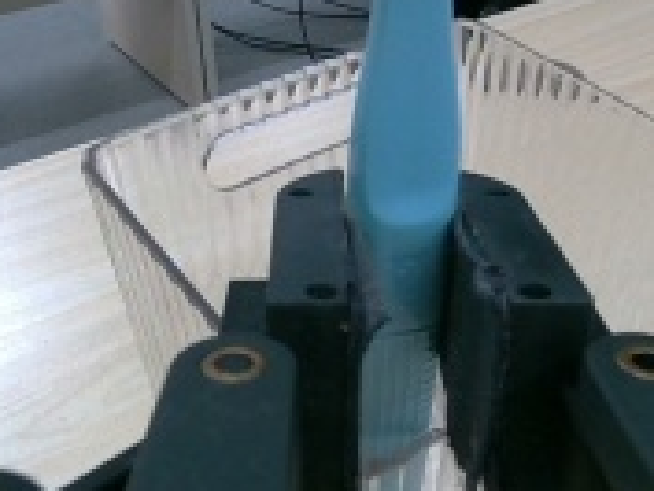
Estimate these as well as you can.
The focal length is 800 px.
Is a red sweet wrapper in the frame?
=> No
